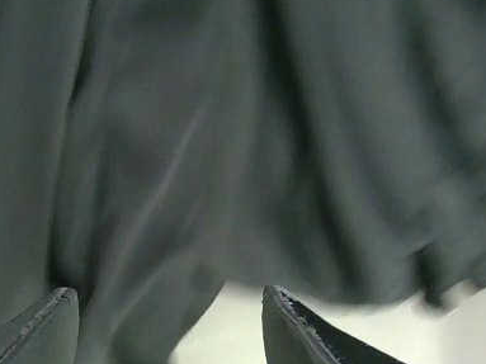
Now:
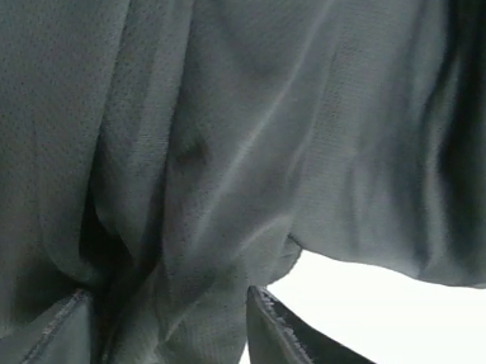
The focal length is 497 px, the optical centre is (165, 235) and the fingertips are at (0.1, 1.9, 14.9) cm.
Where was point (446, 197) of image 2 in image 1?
[327, 245]
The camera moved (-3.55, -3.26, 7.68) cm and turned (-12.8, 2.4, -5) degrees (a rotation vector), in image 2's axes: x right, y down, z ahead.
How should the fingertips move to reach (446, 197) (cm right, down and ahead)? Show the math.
Same point in image 1: (327, 245)
Lens distortion: small
Corrected for the turn = (327, 245) rotated by (12.8, -2.4, 5) degrees = (310, 147)
Shift in x = 310 - 446 = -136 px
Pixels from centre = 310 - 165 = 145 px
Depth = (focal length * move right - pixels from centre * move ahead) / shift = (497 * (-3.55) - 145 * 7.68) / (-136) = (-1764.35 - 1113.6) / (-136) = -2877.95 / (-136) = 21.2 cm
Right of the camera: about 12.2 cm
Down from the camera: about -1.6 cm
Offset = (right, down, depth) - fingertips = (12.2, -1.6, 21.2) - (0.1, 1.9, 14.9) = (12.1, -3.5, 6.3) cm
Between the fingers? no
